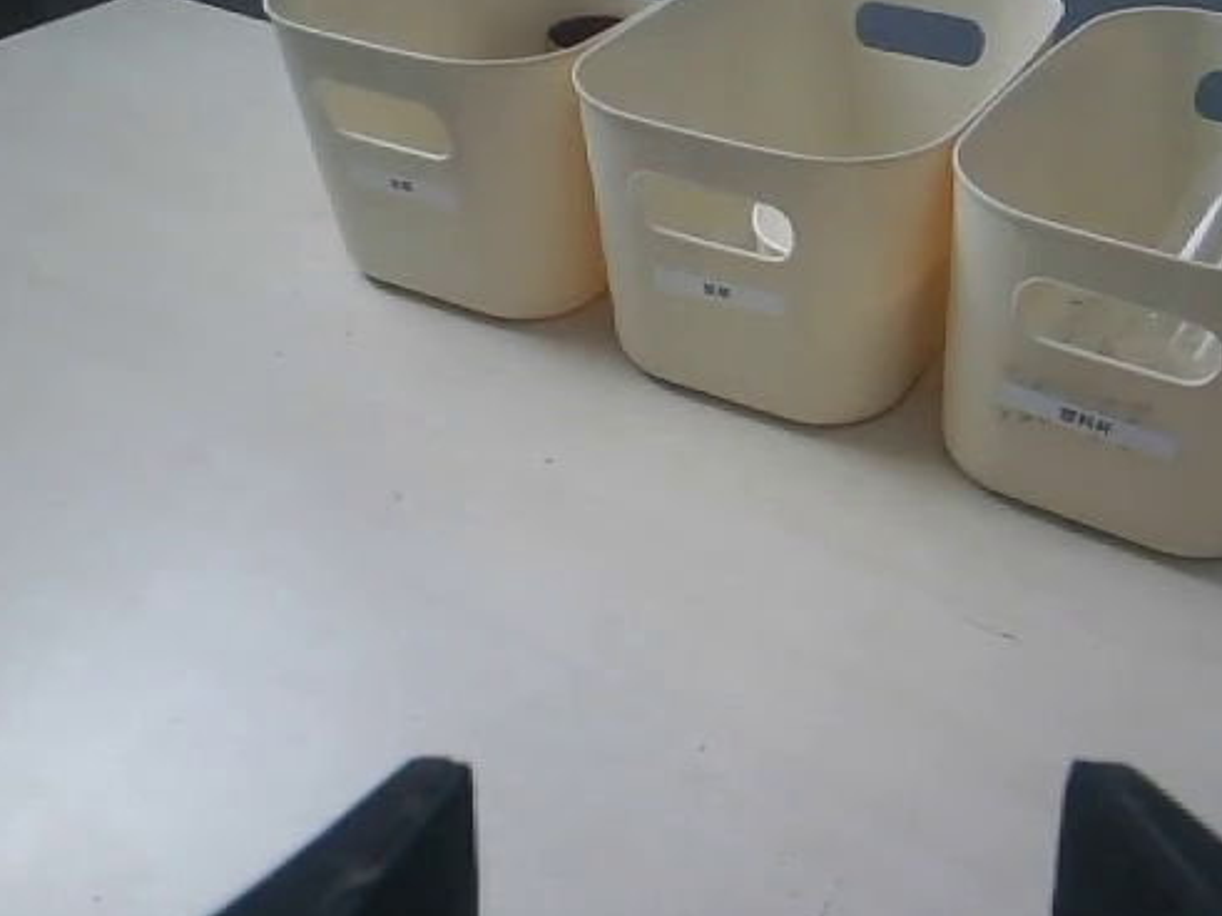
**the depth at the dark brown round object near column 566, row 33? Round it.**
About 29 inches.

